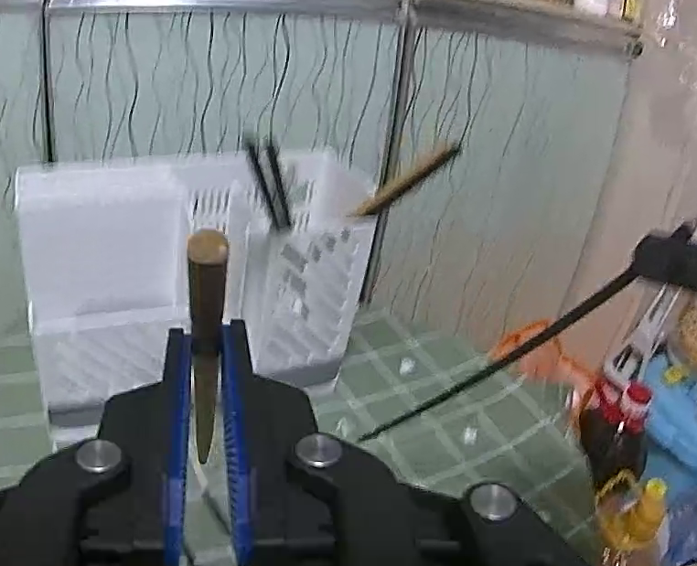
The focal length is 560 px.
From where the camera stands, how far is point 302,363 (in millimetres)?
443

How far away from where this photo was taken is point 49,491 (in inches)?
2.64

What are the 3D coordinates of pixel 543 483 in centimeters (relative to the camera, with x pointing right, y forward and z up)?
(16.8, 42.6, -16.5)

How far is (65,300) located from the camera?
0.328 meters

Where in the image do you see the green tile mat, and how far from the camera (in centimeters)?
(465, 475), 42.5 centimeters

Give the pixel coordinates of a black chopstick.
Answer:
(522, 356)

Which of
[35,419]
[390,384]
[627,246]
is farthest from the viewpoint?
[627,246]

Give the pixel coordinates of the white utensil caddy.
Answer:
(302,294)

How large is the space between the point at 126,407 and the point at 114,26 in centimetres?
61.3

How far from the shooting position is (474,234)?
874mm

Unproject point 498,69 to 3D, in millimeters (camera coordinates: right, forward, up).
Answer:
(223, 735, 286)

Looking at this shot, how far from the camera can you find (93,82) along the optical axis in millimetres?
590

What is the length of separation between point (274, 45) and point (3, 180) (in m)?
0.394

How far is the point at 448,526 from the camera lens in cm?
7.8

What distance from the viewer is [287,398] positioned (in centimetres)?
9.8

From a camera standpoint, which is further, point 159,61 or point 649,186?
point 649,186

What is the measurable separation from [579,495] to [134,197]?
0.412 m

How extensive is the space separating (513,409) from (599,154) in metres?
0.580

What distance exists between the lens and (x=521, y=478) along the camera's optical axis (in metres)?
0.428

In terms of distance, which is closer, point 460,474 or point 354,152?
point 460,474
